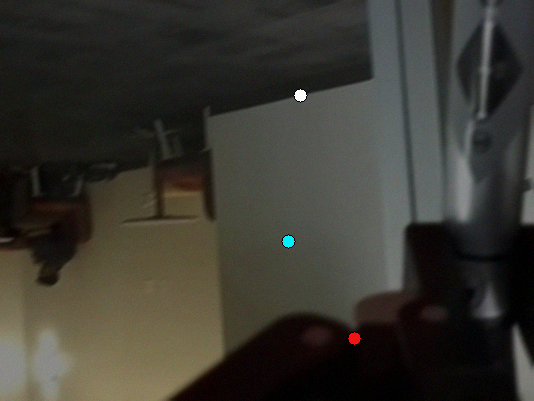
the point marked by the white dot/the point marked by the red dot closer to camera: point marked by the red dot
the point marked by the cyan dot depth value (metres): 4.77
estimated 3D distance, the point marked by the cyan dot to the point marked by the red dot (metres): 4.66
